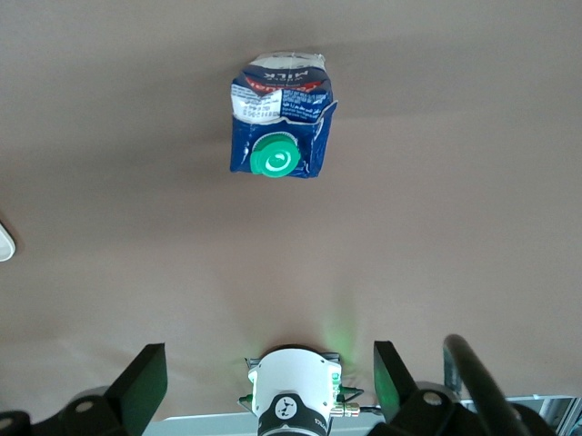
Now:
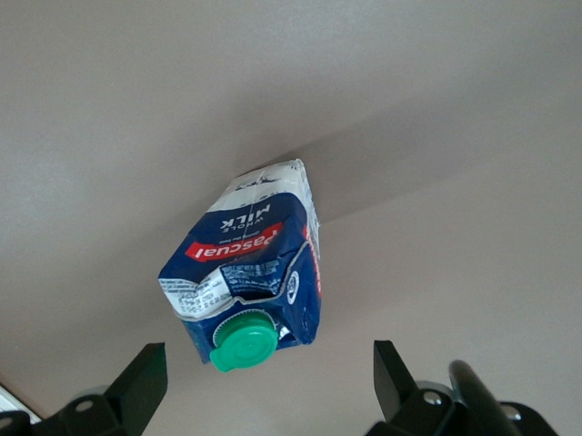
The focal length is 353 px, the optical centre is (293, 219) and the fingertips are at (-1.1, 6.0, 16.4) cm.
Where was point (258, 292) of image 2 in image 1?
[300, 118]
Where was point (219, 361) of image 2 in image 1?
[256, 161]
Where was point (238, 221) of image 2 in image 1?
[279, 76]
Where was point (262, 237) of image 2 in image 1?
[303, 87]
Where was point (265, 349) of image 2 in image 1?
[289, 164]
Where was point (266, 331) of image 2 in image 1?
[295, 150]
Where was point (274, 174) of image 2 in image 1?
[305, 56]
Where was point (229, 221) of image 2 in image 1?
[271, 74]
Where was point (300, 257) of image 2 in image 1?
[330, 109]
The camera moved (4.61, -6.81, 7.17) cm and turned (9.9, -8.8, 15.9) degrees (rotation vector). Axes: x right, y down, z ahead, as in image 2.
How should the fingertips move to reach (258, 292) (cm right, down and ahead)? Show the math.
In image 1: (300, 118)
Lens distortion: small
Without the rotation = (300, 118) rotated by (-9.9, 8.8, -15.9) degrees = (334, 175)
Parallax in y = 175 - 292 = -117 px
Pixels from centre = 175 - 219 = -44 px
Depth = (focal length · move down - pixels from centre · move ahead) / parallax = (353 · (-6.81) - (-44) · 7.17) / (-117) = (-2403.93 - (-315.48)) / (-117) = -2088.45 / (-117) = 17.8 cm
Right of the camera = (x - centre x) · depth / focal length = (258 - 293) · 17.8 / 353 = -1.8 cm
Down from the camera = (y - centre y) · depth / focal length = (292 - 219) · 17.8 / 353 = 3.7 cm
Offset = (right, down, depth) - fingertips = (-1.8, 3.7, 17.8) - (-1.1, 6.0, 16.4) = (-0.7, -2.3, 1.4) cm
If I closed now, would that point be between the fingertips? no
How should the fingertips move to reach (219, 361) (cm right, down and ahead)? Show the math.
In image 1: (256, 161)
Lens distortion: small
Without the rotation = (256, 161) rotated by (-9.9, 8.8, -15.9) degrees = (304, 227)
Parallax in y = 227 - 361 = -134 px
Pixels from centre = 227 - 219 = 8 px
Depth = (focal length · move down - pixels from centre · move ahead) / parallax = (353 · (-6.81) - 8 · 7.17) / (-134) = (-2403.93 - 57.36) / (-134) = -2461.29 / (-134) = 18.4 cm
Right of the camera = (x - centre x) · depth / focal length = (219 - 293) · 18.4 / 353 = -3.9 cm
Down from the camera = (y - centre y) · depth / focal length = (361 - 219) · 18.4 / 353 = 7.4 cm
Offset = (right, down, depth) - fingertips = (-3.9, 7.4, 18.4) - (-1.1, 6.0, 16.4) = (-2.8, 1.4, 2.0) cm
If I closed now, would that point be between the fingertips? no
